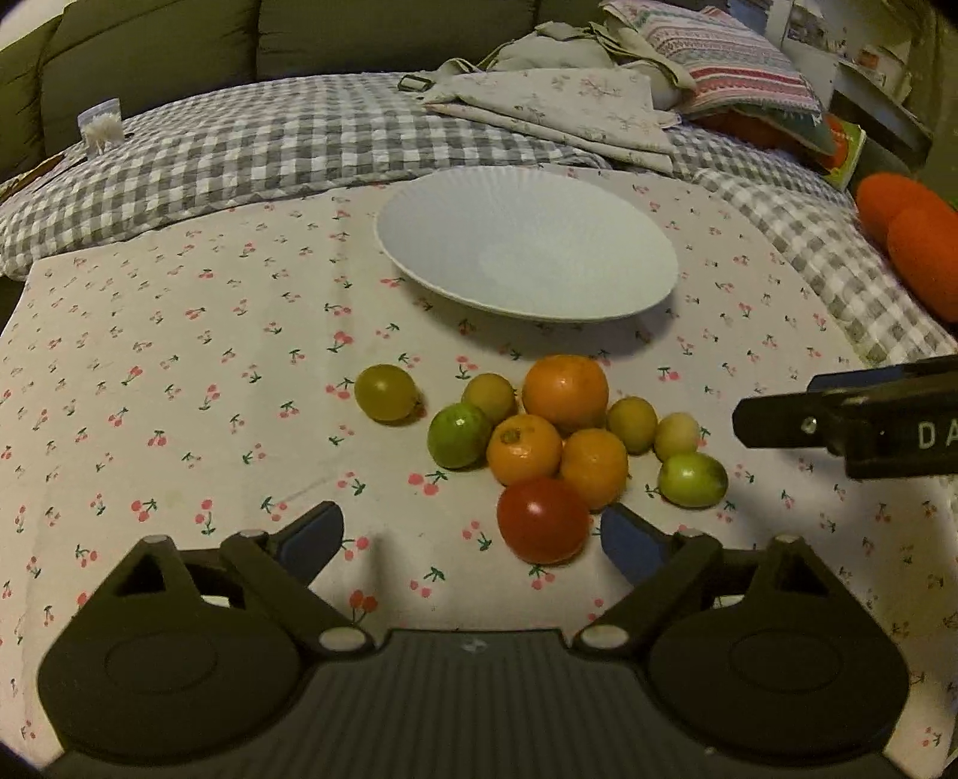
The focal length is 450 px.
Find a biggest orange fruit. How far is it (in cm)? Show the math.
Position in the image: (567, 388)
Edges: (522, 394), (608, 394)
Apparent size = 608 − 522 = 86 px
Real size ≈ 4.3 cm
Depth = focal length × real size ÷ apparent size = 450 × 4.3 ÷ 86 = 22.5 cm
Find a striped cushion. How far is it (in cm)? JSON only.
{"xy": [733, 66], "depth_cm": 45.8}
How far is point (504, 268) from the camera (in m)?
0.315
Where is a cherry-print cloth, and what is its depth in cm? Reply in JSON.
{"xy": [181, 369], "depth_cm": 24.1}
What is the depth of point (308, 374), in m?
0.243
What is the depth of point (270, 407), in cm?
22.6
